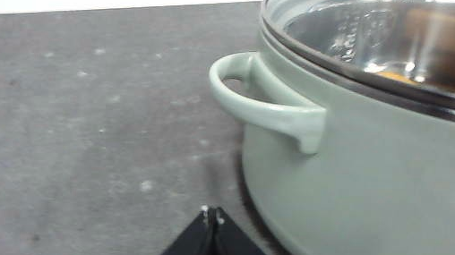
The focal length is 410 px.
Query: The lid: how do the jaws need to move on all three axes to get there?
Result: 15.1 centimeters to the right; 4.1 centimeters up; 22.3 centimeters forward
